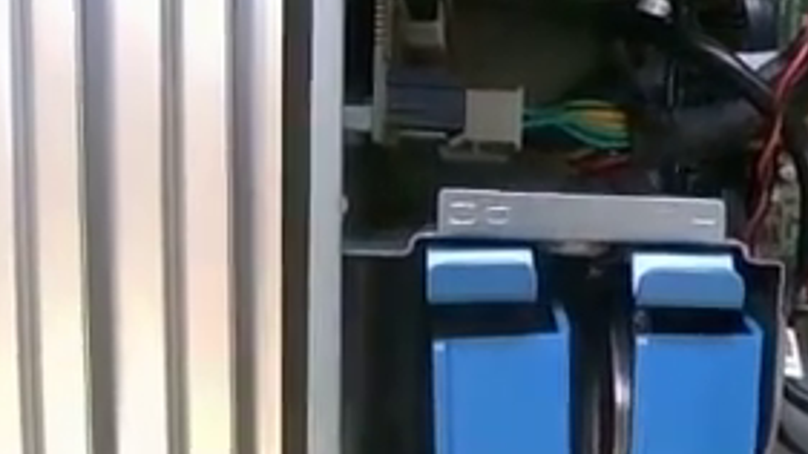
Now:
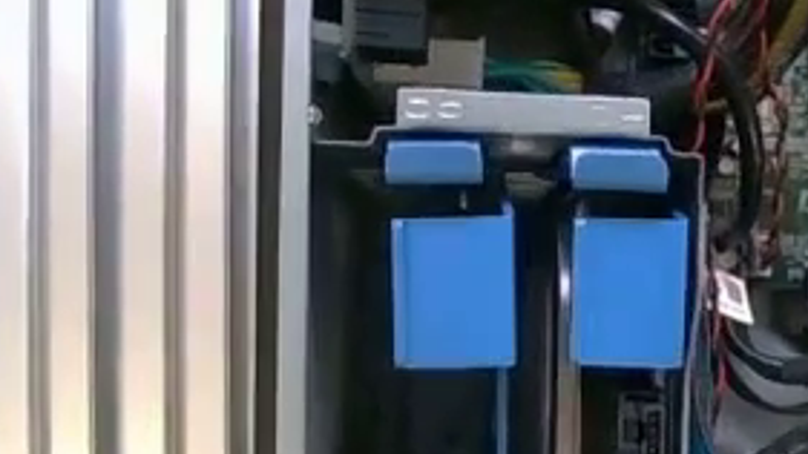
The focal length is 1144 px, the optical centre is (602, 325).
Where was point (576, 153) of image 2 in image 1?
[640, 264]
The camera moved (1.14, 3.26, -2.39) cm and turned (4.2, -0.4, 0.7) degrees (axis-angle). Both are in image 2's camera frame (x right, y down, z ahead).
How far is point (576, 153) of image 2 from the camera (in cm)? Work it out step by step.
In image 1: (640, 264)
Lens distortion: small
Corrected for the turn = (640, 264) rotated by (-4.2, 0.4, -0.7) degrees = (648, 347)
Disparity in y = 347 - 153 = 194 px
Pixels from centre = 347 - 325 = 22 px
Depth = (focal length · move down - pixels from centre · move ahead) / disparity = (1144 · 3.26 - 22 · (-2.39)) / 194 = (3729.44 - (-52.58)) / 194 = 3782.02 / 194 = 19.5 cm
